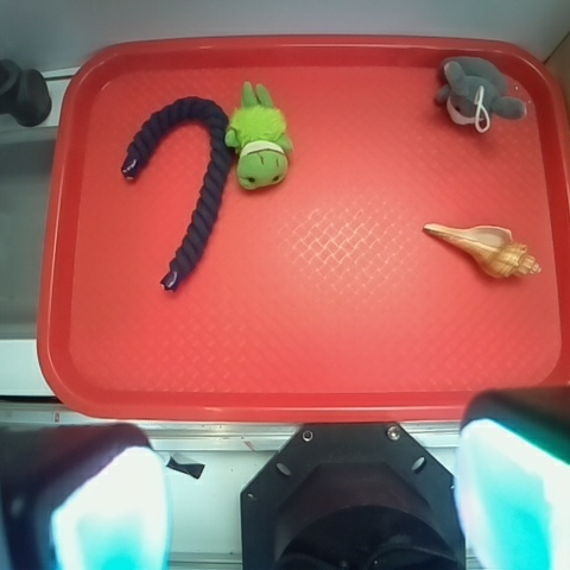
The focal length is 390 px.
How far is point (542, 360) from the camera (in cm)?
29.0
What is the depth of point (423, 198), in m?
0.300
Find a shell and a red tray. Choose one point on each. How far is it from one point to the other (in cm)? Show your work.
Shell: pixel (487, 248), depth ≈ 27.8 cm
Red tray: pixel (314, 358), depth ≈ 28.5 cm
Gap across the image ≈ 14.7 cm
Depth gap = 28.5 - 27.8 = 0.7 cm
Total distance = √(gap across the image² + depth gap²) = √(14.7² + 0.7²) = 14.7 cm
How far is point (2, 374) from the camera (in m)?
0.283
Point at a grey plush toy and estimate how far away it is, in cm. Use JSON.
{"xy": [477, 90], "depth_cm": 27.3}
